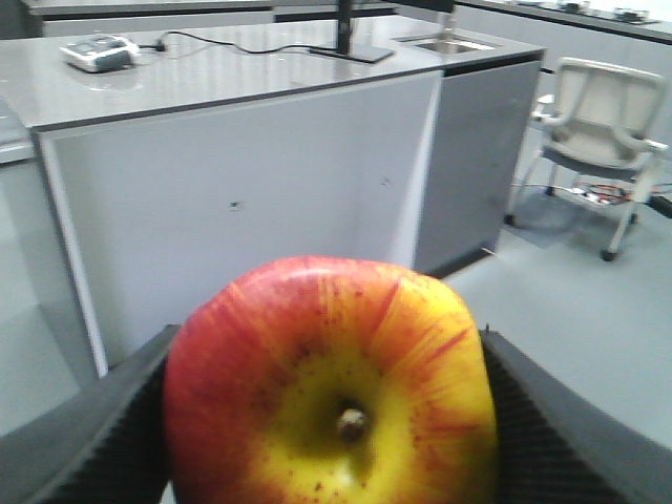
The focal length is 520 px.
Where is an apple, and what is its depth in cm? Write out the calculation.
Position in the image: (328, 380)
Edges: (165, 380), (486, 380)
Span in pixels = 486 - 165 = 321 px
Real span: about 6.0 cm
Distance = focal length * real span / span in pixels = 520 * 6.0 / 321 = 9.7 cm
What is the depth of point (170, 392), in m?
0.096
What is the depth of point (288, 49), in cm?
167.2
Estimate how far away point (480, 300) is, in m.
2.135
